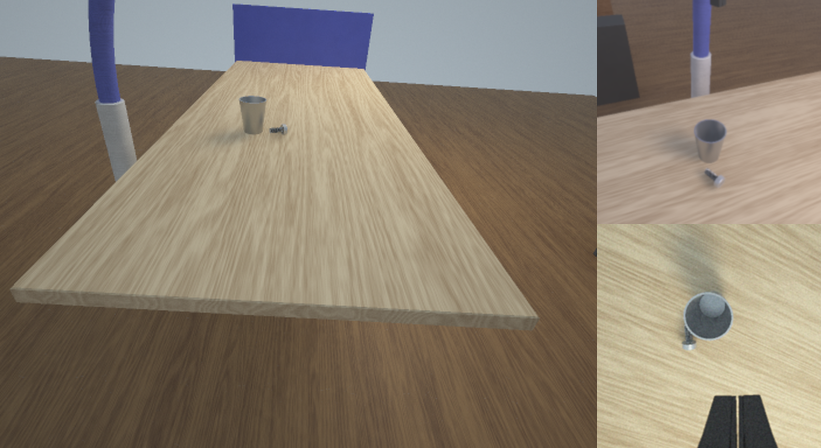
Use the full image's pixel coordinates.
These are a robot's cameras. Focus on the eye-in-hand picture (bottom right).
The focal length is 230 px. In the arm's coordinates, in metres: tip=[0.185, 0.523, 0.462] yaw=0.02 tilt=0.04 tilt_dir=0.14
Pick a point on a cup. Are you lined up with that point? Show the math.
Cup: pixel (708, 315)
Where the gripper would land: (730, 289)
Gap right in the picture ≈ -0.047 m
Gap up in the picture ≈ -0.051 m
Picture right, in the arm's axes = (cos(yaw), sin(yaw)) = (cos(0.02), sin(0.02)) = (1.000, 0.020)
Picture up, in the arm's axes = (-sin(yaw), cos(yaw)) = (-0.020, 1.000)
Move = gap right × picture right + gap up × picture up = -0.047 × (1.000, 0.020) + (-0.051) × (-0.020, 1.000) = (-0.046, -0.052) m
New position = tip + move = (0.185, 0.523) + (-0.046, -0.052) = (0.139, 0.471) m
Length of the move = √((-0.046)² + (-0.052)²) = 0.069 m
Lined up (within 0.02 m)? 0.069 ≥ 0.02, so no
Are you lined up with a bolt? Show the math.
Bolt: pixel (688, 341)
Where the gripper would land: (730, 289)
Gap right in the picture ≈ -0.089 m
Gap up in the picture ≈ -0.098 m
Picture right, in the arm's axes = (cos(yaw), sin(yaw)) = (cos(0.02), sin(0.02)) = (1.000, 0.020)
Picture up, in the arm's axes = (-sin(yaw), cos(yaw)) = (-0.020, 1.000)
Move = gap right × picture right + gap up × picture up = -0.089 × (1.000, 0.020) + (-0.098) × (-0.020, 1.000) = (-0.087, -0.100) m
New position = tip + move = (0.185, 0.523) + (-0.087, -0.100) = (0.098, 0.423) m
Length of the move = √((-0.087)² + (-0.100)²) = 0.133 m
Lined up (within 0.02 m)? 0.133 ≥ 0.02, so no
